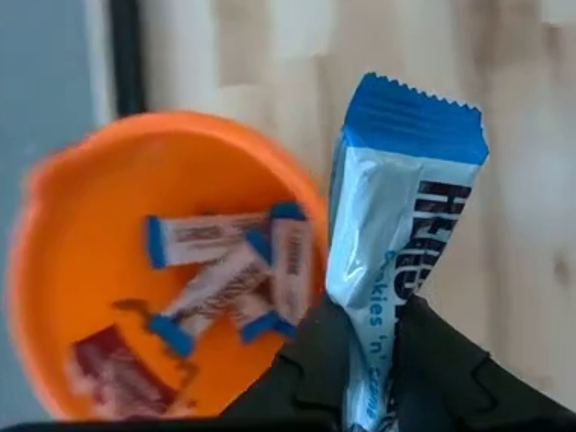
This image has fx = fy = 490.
The light blue-and-white candy @ <408, 196> has a depth from the camera of 84 mm.
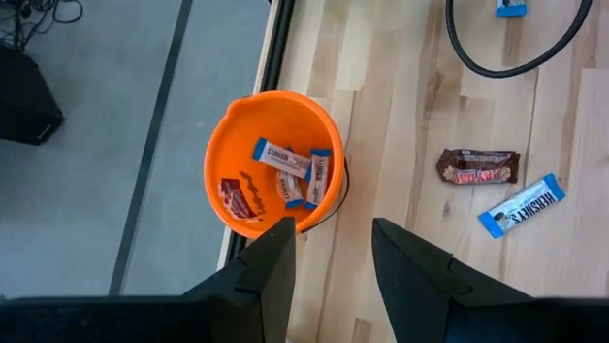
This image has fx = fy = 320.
Pixel <329, 42> has a depth from the camera of 495 mm.
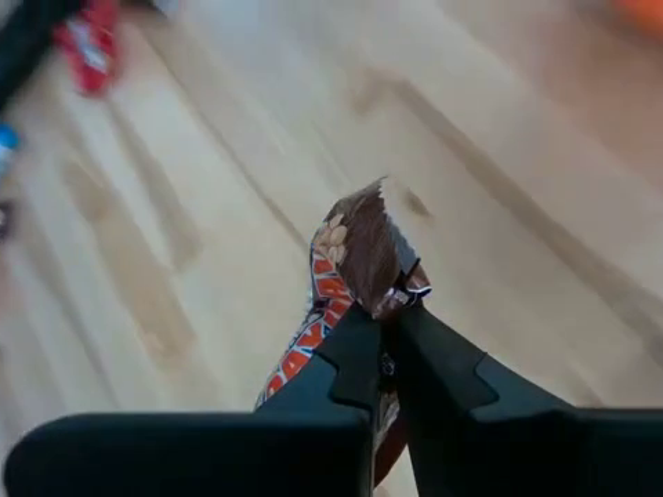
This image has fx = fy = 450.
Pixel <344, 316> has a depth from the camera of 93 mm.
